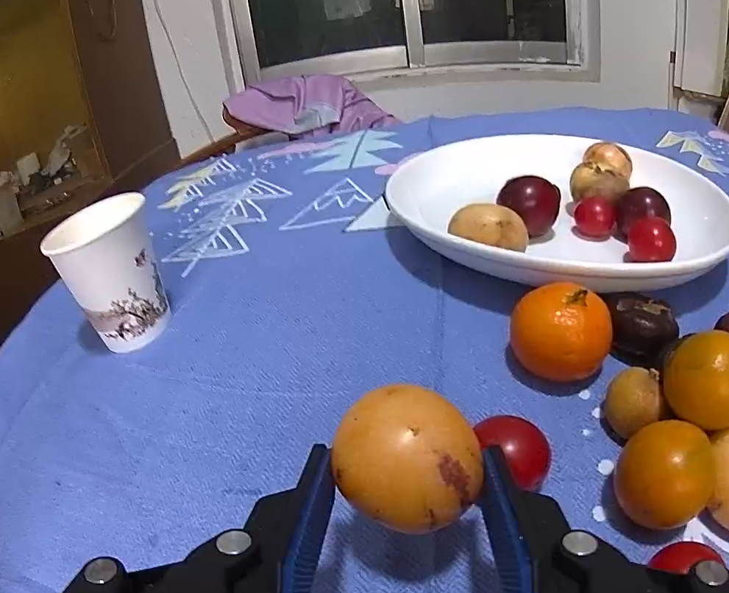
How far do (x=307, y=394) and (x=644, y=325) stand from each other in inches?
6.36

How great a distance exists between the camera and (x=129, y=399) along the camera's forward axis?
0.733ft

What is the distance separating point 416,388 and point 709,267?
18.9 cm

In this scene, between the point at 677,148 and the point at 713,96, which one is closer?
the point at 677,148

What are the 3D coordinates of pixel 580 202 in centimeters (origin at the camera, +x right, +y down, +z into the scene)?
(14.1, -6.6, 27.2)

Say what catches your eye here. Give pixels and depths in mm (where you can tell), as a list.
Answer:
- small red tomato (516,451)
- paper cup (109,270): 232 mm
- blue tablecloth (265,318): 266 mm
- big yellow-orange fruit (407,458): 99 mm
- purple garment (302,104): 1051 mm
- white oval dish (435,204): 332 mm

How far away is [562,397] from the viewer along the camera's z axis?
0.181 metres

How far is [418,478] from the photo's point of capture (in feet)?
0.318

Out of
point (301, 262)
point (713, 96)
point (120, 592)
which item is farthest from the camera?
point (713, 96)

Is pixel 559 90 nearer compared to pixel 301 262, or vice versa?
pixel 301 262

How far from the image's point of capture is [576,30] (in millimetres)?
1211

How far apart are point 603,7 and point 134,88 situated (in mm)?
1427

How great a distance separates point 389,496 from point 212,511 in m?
0.101

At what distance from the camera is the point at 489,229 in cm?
22.9

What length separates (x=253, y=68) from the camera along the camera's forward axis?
1365 millimetres

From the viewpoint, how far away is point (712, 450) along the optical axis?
4.38 inches

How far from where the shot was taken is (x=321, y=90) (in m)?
1.041

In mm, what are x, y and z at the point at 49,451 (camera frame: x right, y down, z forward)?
(-176, 78, 194)
